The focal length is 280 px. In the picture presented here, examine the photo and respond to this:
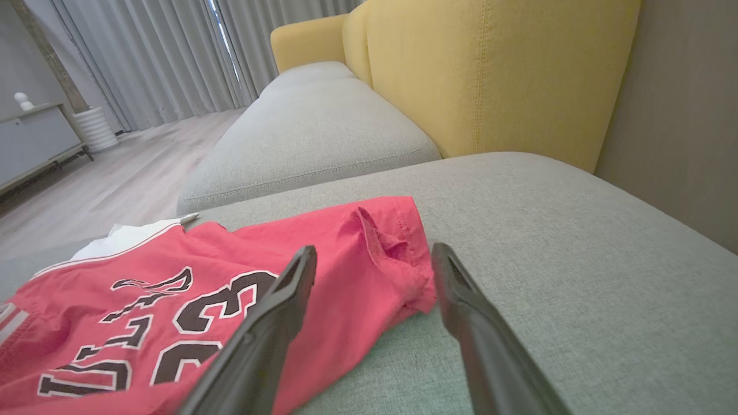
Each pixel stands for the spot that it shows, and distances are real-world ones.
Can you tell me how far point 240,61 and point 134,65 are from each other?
1.085m

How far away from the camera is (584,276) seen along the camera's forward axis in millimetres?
203

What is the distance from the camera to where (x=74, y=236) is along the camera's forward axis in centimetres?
122.6

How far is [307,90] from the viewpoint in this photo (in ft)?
3.770

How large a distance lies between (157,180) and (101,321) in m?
1.823

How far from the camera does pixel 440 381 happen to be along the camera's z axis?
0.159 m

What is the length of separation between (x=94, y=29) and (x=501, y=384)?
4.270 metres

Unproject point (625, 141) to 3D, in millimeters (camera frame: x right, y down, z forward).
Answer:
(486, -169, 523)

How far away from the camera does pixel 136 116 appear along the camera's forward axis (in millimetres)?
3084

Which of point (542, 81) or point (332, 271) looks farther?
point (542, 81)

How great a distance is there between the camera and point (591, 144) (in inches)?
21.65

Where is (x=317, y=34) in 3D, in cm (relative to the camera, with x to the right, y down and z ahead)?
(-41.8, -158.8, 226.7)

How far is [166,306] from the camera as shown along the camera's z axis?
0.676ft

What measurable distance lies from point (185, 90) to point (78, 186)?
1.768 metres

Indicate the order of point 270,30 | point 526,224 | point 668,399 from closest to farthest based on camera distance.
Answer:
point 668,399 → point 526,224 → point 270,30

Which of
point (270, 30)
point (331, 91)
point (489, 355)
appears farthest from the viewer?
point (270, 30)

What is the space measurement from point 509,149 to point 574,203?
0.931ft

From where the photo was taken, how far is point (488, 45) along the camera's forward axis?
0.440 metres

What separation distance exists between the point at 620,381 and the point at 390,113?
70.3 centimetres

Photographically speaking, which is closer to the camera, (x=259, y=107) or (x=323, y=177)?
(x=323, y=177)

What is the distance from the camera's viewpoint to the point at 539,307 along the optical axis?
0.615 feet

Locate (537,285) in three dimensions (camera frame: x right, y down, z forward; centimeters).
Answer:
(12.0, 3.9, 20.2)
